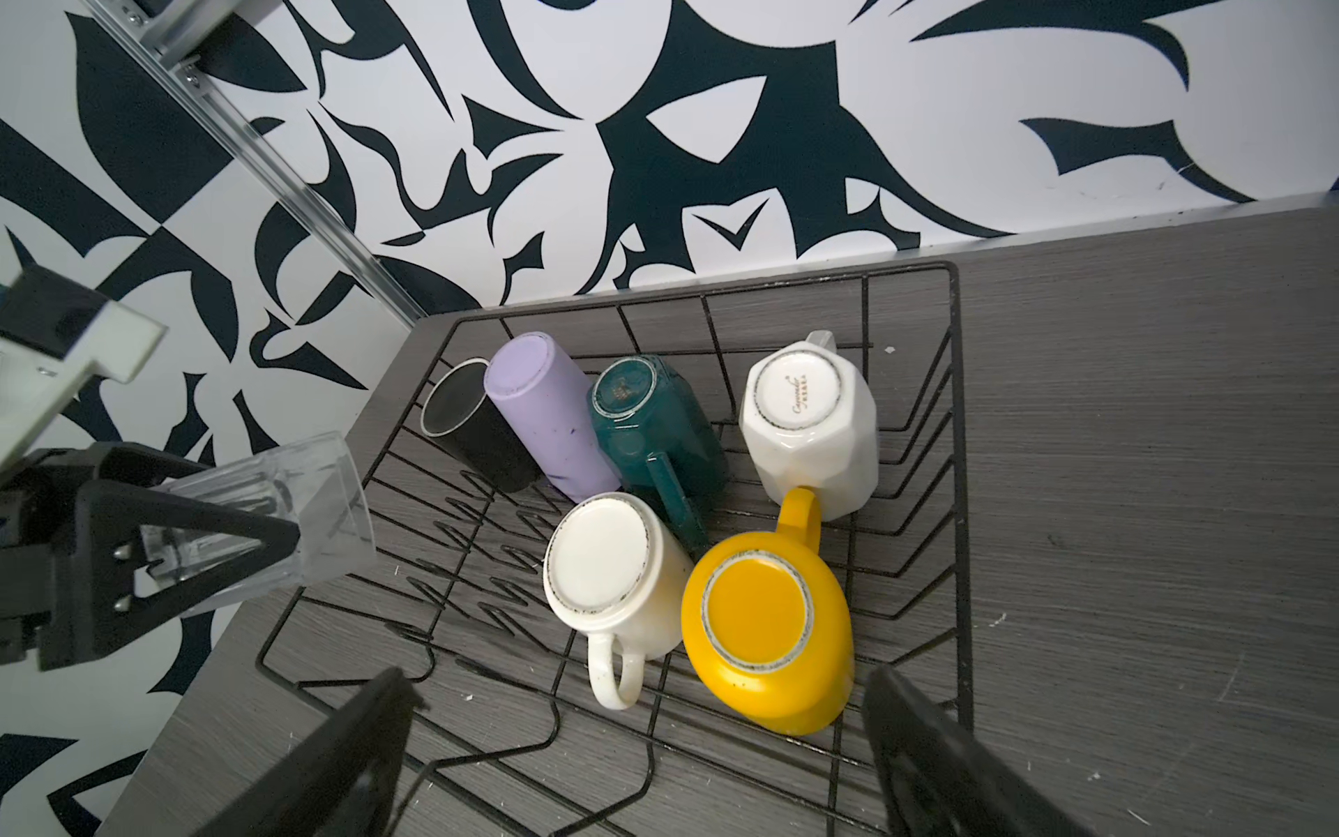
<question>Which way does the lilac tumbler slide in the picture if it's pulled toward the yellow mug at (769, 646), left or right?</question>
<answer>Right.</answer>
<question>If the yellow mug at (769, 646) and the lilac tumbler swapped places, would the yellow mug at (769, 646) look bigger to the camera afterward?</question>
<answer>No.</answer>
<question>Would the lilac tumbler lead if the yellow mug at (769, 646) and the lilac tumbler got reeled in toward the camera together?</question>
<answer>No.</answer>
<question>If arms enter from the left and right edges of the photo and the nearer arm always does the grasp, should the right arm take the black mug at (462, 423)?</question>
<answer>No.</answer>
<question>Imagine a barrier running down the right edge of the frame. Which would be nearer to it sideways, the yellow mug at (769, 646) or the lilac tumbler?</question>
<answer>The yellow mug.</answer>
